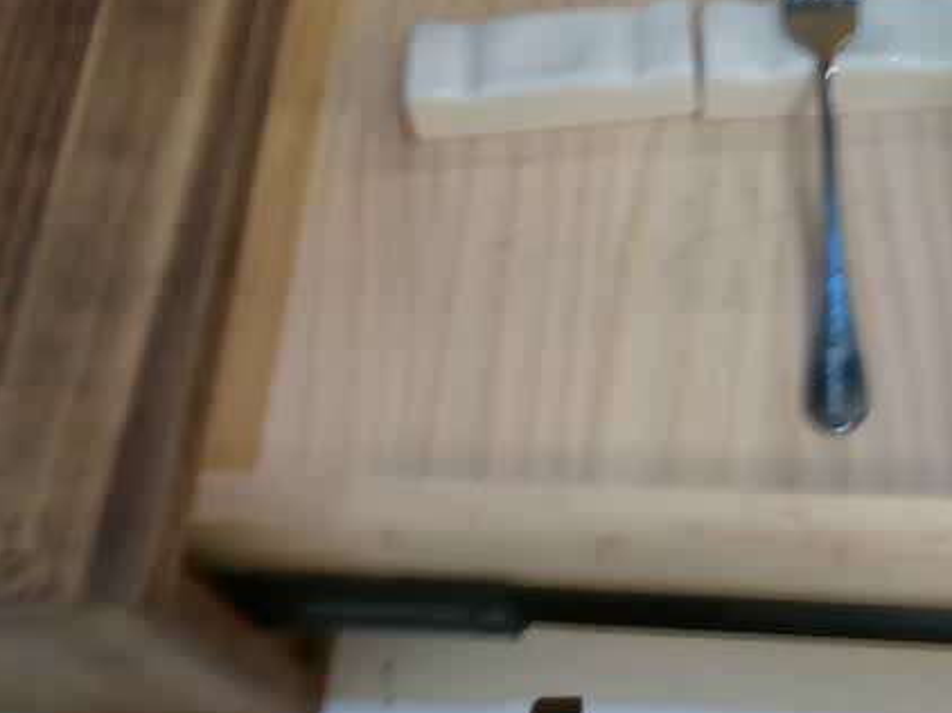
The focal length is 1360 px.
Prompt: How big is the small white block at column 578, row 66 along its longest side? Give it in cm.
Response: Roughly 10.4 centimeters.

Prompt: Give me the width of the small white block at column 578, row 66, please. Give it in cm.
Response: Roughly 4.2 centimeters.

Prompt: Report the point-to-point distance between the wooden box at column 499, row 359 and the small white block at column 578, row 66. Give it in cm.
Response: Roughly 11.1 centimeters.

